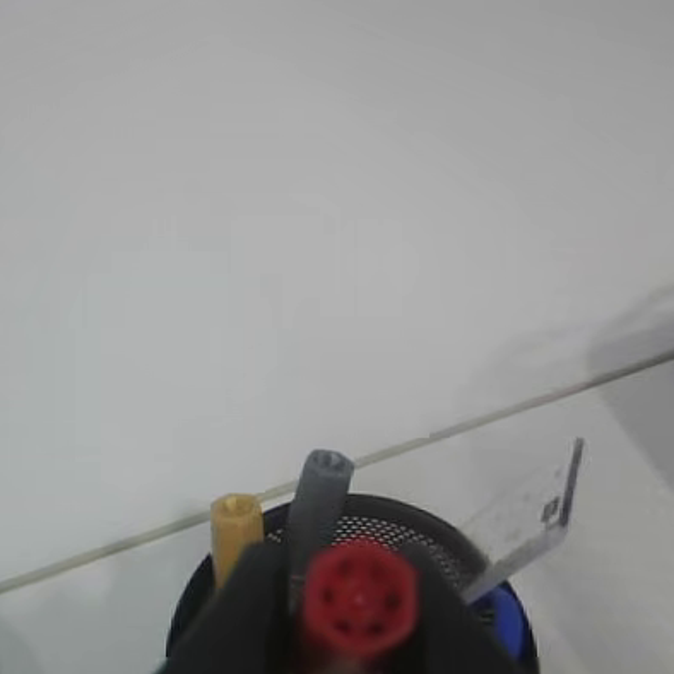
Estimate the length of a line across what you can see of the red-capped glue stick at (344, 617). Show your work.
True size ≈ 1.3 cm
Edges: (301, 613), (415, 625)
Size in pixels = √((415 - 301)² + (625 - 613)²) = 115 px
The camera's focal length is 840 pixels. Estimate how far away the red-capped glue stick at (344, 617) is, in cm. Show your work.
Depth = focal length · true size / size in pixels = 840 · 1.3 / 115 = 9.5 cm
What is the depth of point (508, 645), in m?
0.186
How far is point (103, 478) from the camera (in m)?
0.340
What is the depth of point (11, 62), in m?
0.548
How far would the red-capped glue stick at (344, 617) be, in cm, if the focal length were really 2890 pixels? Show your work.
Depth = focal length · true size / size in pixels = 2890 · 1.3 / 115 = 32.7 cm
